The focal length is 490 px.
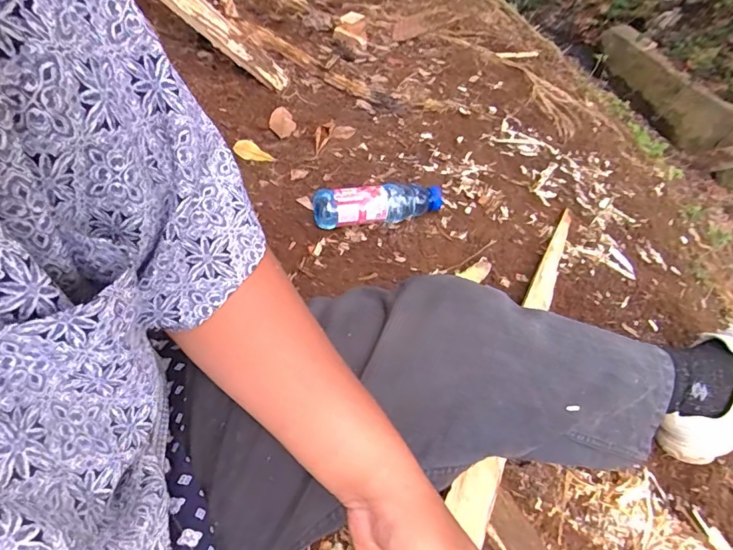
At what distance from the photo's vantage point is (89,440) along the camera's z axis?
0.249 m

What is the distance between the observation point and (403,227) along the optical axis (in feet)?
2.811

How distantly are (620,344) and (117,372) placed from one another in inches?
22.60

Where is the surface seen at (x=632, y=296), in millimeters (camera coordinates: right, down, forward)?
(500, 41, 915)

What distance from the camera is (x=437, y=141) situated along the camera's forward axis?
108.2 centimetres

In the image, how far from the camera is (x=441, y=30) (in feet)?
5.066

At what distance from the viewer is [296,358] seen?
310 mm

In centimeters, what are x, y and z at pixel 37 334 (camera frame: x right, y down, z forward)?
(-13.4, 2.4, 20.0)

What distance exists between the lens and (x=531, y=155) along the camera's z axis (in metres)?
1.123

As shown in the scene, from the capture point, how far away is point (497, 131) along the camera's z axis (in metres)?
1.156

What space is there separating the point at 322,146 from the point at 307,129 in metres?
0.074

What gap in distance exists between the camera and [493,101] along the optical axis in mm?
1280

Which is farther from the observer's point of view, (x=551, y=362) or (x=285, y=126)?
(x=285, y=126)

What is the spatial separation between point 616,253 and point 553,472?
0.552m

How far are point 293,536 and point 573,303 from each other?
2.113 ft

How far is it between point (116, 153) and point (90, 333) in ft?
0.283

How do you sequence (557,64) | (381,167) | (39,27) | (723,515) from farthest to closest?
(557,64) → (381,167) → (723,515) → (39,27)

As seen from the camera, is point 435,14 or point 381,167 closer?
point 381,167

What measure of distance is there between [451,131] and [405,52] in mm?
419

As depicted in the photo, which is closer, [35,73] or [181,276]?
[35,73]

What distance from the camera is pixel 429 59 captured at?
1.368 meters

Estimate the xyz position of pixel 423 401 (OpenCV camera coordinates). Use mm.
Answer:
(51, 112, 435)

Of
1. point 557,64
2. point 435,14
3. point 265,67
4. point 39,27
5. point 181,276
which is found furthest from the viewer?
point 557,64
